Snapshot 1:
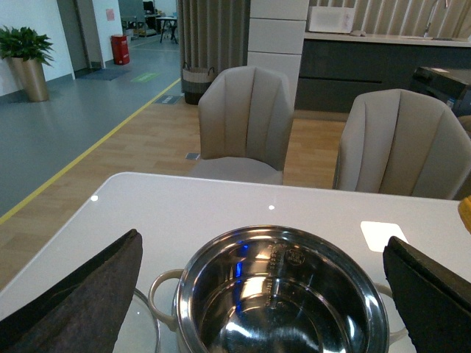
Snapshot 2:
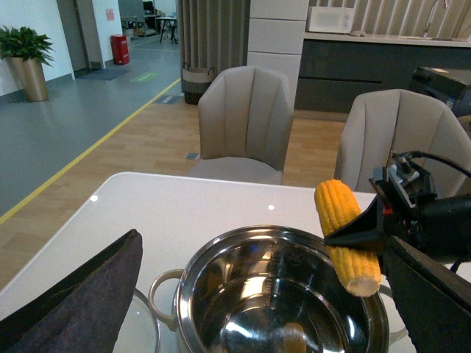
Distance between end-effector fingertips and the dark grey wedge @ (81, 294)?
approximately 0.056 metres
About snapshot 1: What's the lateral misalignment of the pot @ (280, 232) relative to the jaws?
0.058 metres to the right
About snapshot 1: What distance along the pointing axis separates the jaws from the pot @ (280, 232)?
approximately 0.256 metres
